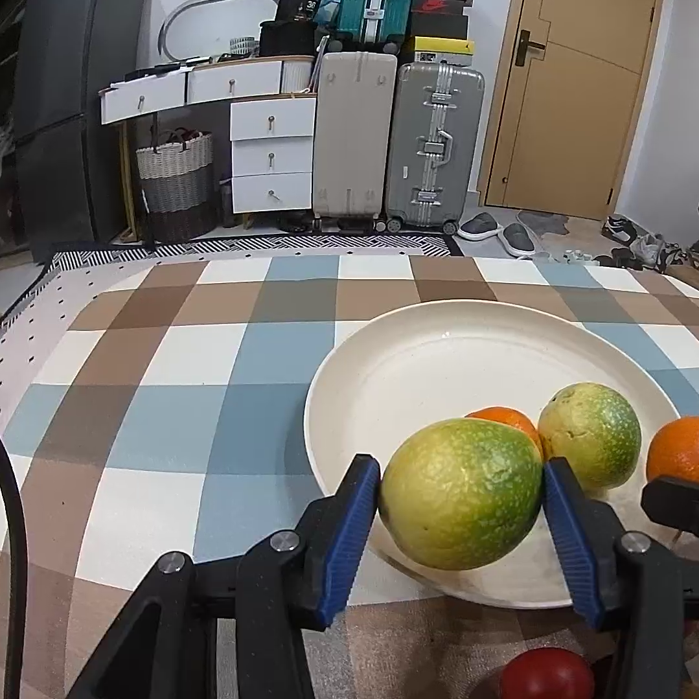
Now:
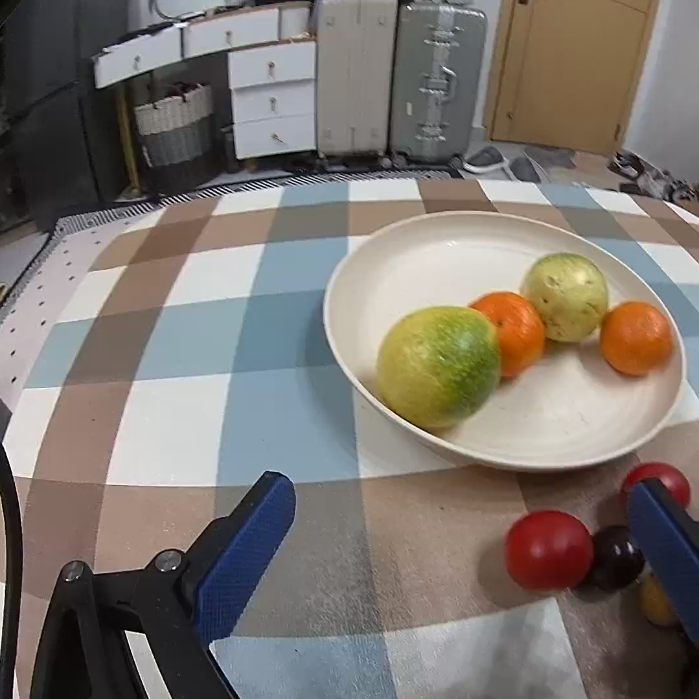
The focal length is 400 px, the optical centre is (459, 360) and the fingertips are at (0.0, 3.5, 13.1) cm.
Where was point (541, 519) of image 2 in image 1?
[541, 657]
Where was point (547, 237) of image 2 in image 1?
[544, 326]
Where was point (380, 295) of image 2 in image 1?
[367, 396]
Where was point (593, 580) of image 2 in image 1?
out of view
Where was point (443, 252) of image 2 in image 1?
[436, 346]
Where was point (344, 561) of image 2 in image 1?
[327, 692]
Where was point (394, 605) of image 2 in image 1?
out of view
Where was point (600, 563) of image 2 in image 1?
[600, 693]
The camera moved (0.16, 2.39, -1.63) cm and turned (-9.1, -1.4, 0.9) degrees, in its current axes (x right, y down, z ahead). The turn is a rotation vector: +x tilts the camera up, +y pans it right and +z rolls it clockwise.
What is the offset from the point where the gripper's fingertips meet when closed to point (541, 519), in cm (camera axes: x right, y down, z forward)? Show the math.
Match in image 1: (541, 657)
Lens distortion: too large to triangulate
Depth by eye ≈ 12.9 cm
Right of the camera ≈ 2.9 cm
Down from the camera ≈ 5.6 cm
Offset = (right, down, depth) - fingertips = (2.9, 5.6, 12.9) - (0.0, 3.5, 13.1) = (2.9, 2.1, -0.2) cm
If I closed now, would that point be between the fingertips? no
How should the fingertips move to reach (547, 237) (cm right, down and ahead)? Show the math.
Match in image 1: (544, 326)
Lens distortion: too large to triangulate
Depth by eye ≈ 27.3 cm
Right of the camera ≈ 6.3 cm
Down from the camera ≈ -8.8 cm
Offset = (right, down, depth) - fingertips = (6.3, -8.8, 27.3) - (0.0, 3.5, 13.1) = (6.3, -12.3, 14.2) cm
If I closed now, would that point be between the fingertips? no
